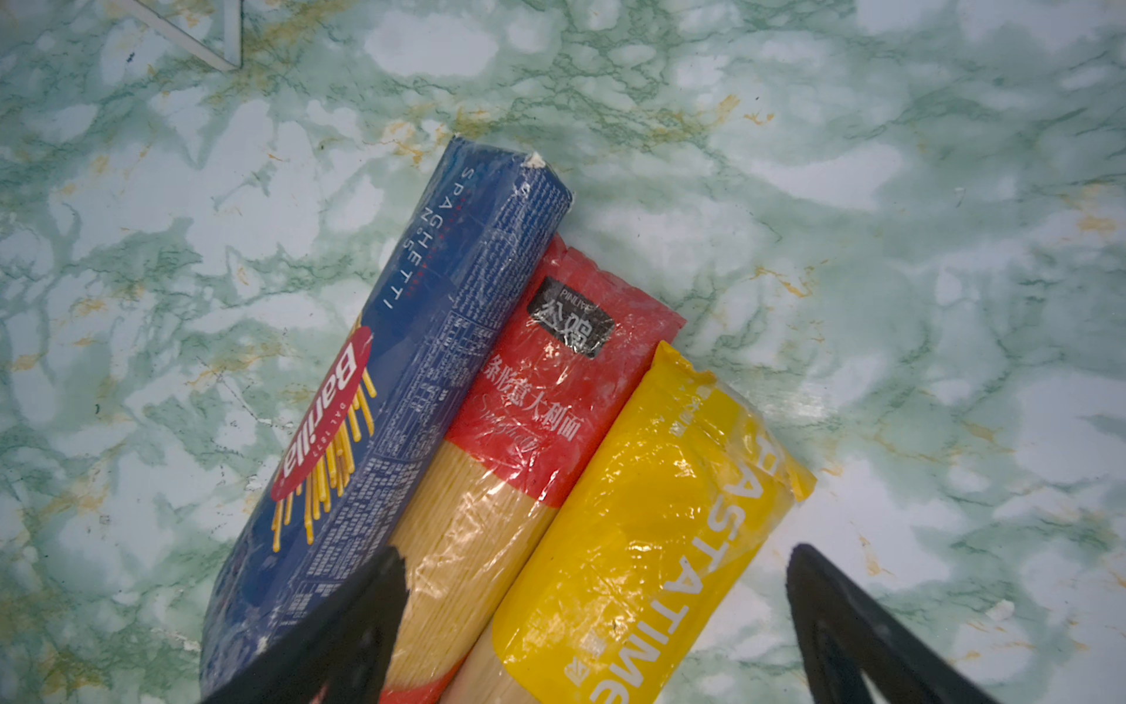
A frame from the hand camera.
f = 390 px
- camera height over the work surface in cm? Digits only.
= 20.1
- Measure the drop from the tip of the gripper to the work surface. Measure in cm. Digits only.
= 10.6
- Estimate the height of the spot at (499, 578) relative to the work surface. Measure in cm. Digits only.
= 2.5
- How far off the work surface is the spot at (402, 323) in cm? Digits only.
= 5.1
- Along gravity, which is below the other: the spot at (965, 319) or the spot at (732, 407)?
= spot at (965, 319)
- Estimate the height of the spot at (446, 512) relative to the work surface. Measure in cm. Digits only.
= 3.3
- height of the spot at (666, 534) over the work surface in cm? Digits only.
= 3.1
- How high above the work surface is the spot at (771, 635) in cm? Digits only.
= 0.0
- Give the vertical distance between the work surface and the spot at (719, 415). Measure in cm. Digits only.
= 2.8
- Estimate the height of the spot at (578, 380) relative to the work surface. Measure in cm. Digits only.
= 2.8
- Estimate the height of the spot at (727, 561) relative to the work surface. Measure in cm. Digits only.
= 2.5
